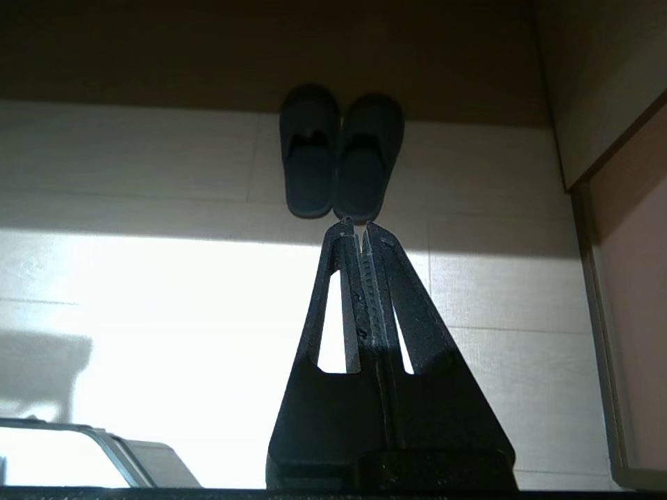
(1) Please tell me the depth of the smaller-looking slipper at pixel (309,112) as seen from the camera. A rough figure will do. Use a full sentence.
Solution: From the viewpoint of this photo, the smaller-looking slipper at pixel (309,112) is 77 centimeters away.
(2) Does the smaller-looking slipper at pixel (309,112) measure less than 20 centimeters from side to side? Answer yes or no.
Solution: yes
